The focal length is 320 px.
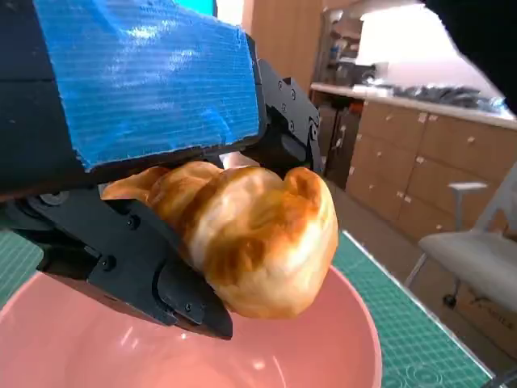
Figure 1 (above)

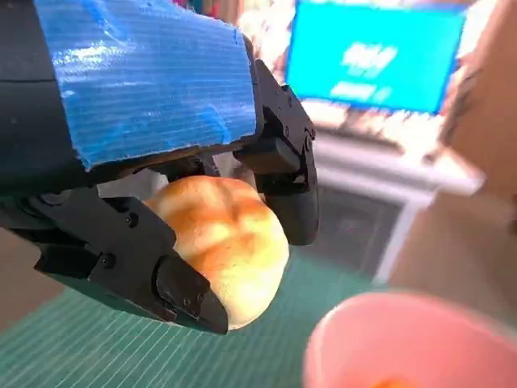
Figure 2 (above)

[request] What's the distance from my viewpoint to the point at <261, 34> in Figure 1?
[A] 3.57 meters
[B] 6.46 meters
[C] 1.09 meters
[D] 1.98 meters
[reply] [A]
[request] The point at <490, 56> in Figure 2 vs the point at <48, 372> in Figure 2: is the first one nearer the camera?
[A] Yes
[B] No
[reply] [B]
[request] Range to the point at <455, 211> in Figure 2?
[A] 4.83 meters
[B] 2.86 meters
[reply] [B]
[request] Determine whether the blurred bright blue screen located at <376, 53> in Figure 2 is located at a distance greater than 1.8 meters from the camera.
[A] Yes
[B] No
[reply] [B]
